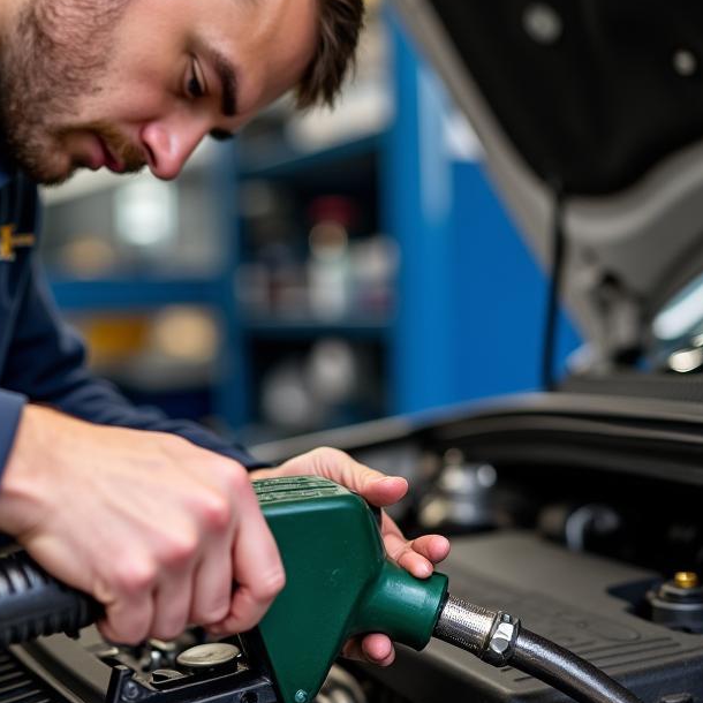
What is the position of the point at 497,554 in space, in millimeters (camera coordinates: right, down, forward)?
(149, 209, 1171)

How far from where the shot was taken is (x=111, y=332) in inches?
183

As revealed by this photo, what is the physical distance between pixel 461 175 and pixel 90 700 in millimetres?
2427

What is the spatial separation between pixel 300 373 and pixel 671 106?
2587 mm

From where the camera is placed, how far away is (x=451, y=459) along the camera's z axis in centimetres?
141

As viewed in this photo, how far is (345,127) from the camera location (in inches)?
132

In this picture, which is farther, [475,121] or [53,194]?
[53,194]

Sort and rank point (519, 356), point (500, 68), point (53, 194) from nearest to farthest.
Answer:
point (500, 68) → point (519, 356) → point (53, 194)

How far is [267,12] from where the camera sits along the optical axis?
1.13 meters

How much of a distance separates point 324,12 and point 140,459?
74 centimetres

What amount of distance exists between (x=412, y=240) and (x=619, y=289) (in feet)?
4.28

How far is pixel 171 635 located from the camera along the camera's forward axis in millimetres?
650

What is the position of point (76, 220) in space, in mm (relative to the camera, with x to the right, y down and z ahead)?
(-1470, -701, 5965)

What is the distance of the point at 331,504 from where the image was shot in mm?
748

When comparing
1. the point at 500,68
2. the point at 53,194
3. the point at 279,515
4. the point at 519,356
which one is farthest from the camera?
the point at 53,194

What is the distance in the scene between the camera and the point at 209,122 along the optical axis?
46.7 inches

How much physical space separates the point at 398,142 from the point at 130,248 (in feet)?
8.17

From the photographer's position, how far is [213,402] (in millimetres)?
4486

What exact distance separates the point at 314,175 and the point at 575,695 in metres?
3.20

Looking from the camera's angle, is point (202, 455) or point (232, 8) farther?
point (232, 8)

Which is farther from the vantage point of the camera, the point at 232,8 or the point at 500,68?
the point at 500,68

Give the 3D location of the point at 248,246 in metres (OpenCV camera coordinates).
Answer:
(-0.38, -0.39, 4.13)

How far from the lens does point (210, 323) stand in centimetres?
450
